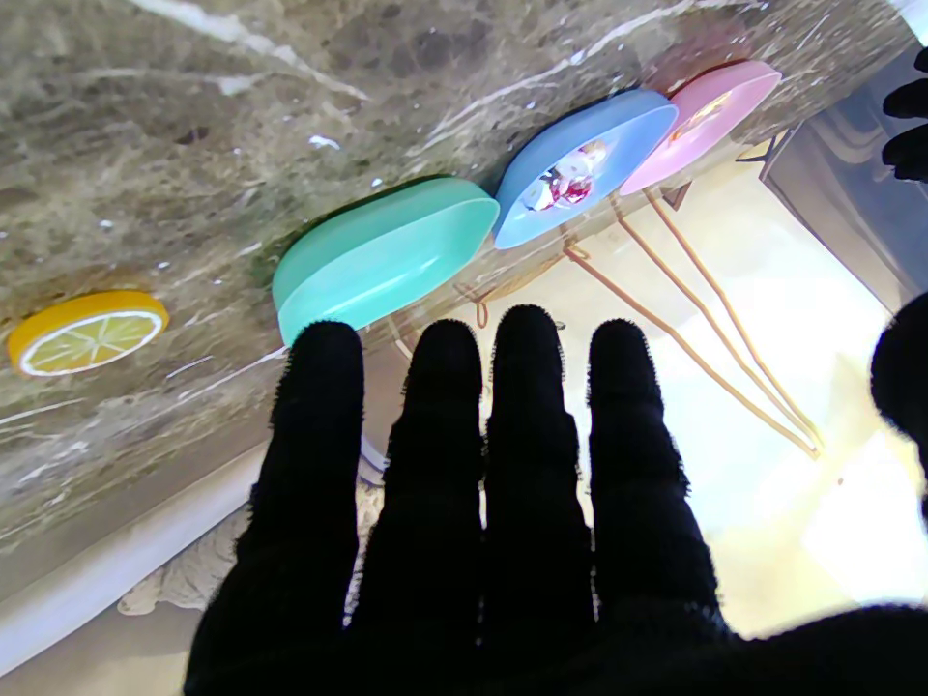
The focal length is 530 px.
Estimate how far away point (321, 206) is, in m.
0.230
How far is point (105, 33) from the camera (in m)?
0.114
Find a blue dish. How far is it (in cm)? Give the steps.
Location: (565, 144)
Edge pixels: (499, 210), (672, 104)
Size in pixels = √((672 − 499)² + (210 − 104)²) = 203 px
Actual size ≈ 12.2 cm
Depth = focal length × actual size ÷ size in pixels = 530 × 12.2 ÷ 203 = 31.9 cm
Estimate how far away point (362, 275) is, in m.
0.295
